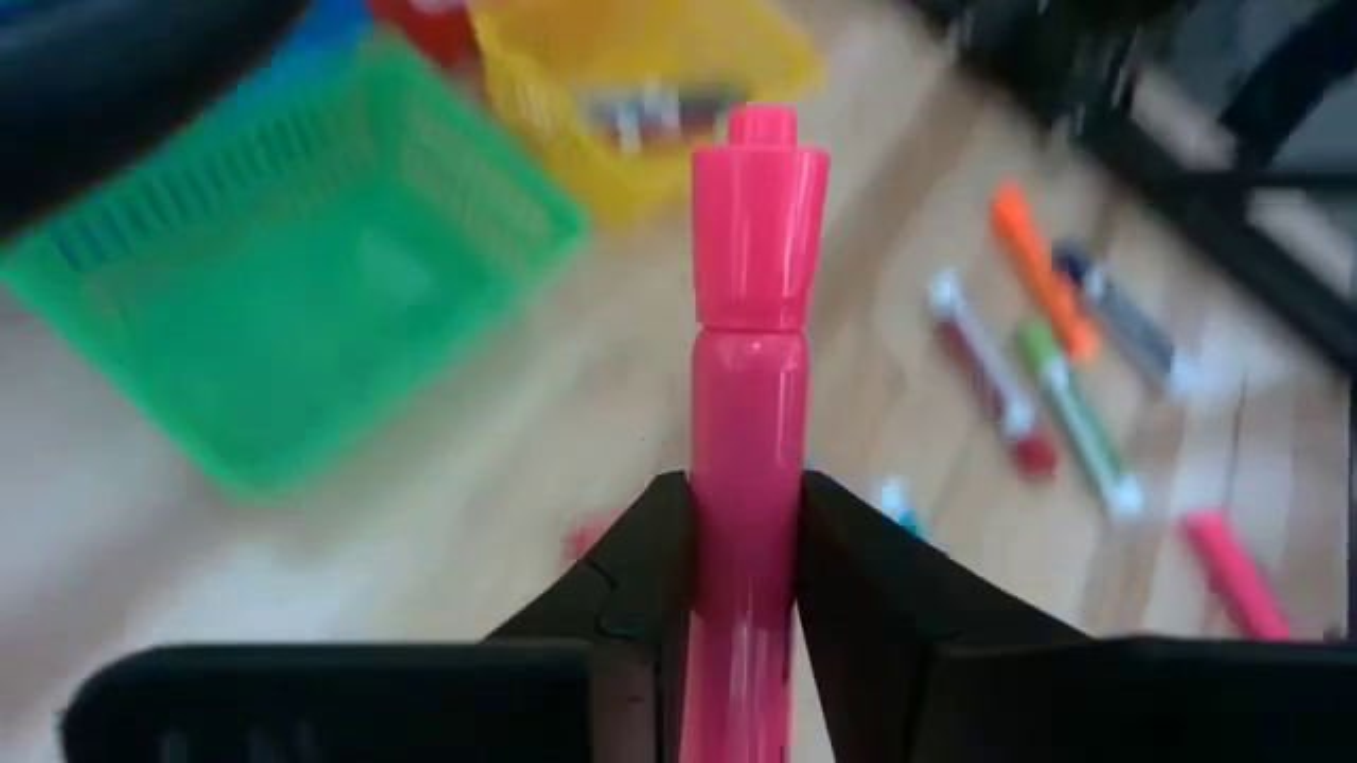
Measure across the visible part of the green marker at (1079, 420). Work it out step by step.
True size ≈ 12.2 cm
Edges: (1024, 321), (1132, 513)
Size in the image = √((1132 − 1024)² + (513 − 321)²) = 220 px
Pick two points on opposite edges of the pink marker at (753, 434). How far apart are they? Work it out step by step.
True size ≈ 1.5 cm
Edges: (691, 433), (803, 435)
Size in the image = √((803 − 691)² + (435 − 433)²) = 112 px
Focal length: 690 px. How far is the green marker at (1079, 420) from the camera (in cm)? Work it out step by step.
Depth = focal length × true size ÷ size in the image = 690 × 12.2 ÷ 220 = 38.3 cm
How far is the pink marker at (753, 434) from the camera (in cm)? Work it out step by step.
Depth = focal length × true size ÷ size in the image = 690 × 1.5 ÷ 112 = 9.2 cm
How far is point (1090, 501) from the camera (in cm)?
38.0
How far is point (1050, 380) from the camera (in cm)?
39.8
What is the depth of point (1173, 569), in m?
0.381
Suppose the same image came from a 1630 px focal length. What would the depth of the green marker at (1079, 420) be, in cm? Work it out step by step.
Depth = focal length × true size ÷ size in the image = 1630 × 12.2 ÷ 220 = 90.4 cm
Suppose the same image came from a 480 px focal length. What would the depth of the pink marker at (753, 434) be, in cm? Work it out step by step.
Depth = focal length × true size ÷ size in the image = 480 × 1.5 ÷ 112 = 6.4 cm
